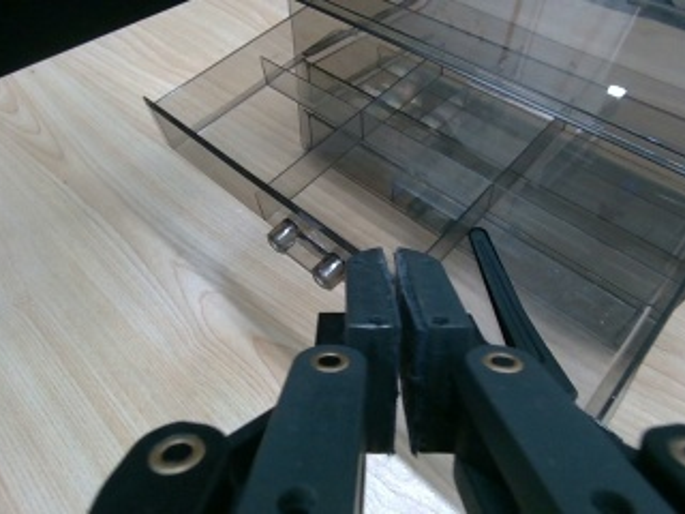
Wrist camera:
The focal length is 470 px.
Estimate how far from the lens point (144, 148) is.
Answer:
Roughly 33.6 cm.
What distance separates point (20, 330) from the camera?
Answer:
Roughly 24.7 cm.
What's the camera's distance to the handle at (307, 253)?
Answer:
Roughly 17.7 cm.
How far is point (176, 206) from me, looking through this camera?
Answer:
Roughly 30.0 cm.
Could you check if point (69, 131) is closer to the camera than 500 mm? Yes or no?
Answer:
Yes.
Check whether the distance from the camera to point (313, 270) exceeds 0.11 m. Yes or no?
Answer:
Yes.
